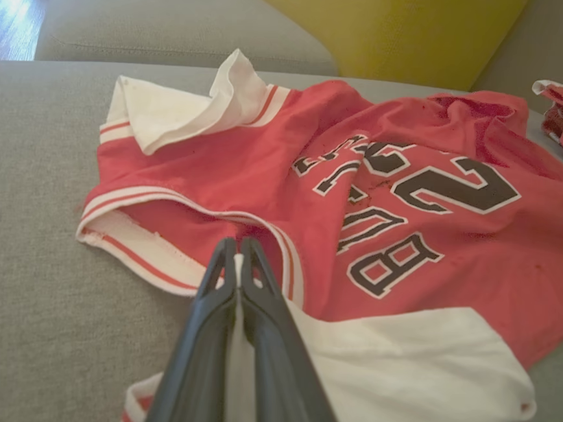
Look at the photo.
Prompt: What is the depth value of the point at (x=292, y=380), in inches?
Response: 2.4 in or so.

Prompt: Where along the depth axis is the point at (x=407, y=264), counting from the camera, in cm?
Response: Roughly 19.1 cm from the viewpoint.

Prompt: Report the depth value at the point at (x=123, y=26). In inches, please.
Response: Close to 18.7 in.

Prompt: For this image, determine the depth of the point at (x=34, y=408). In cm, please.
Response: Roughly 9.7 cm from the viewpoint.

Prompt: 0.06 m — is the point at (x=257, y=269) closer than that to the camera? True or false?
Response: false

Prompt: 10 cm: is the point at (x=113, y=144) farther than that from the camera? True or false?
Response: true

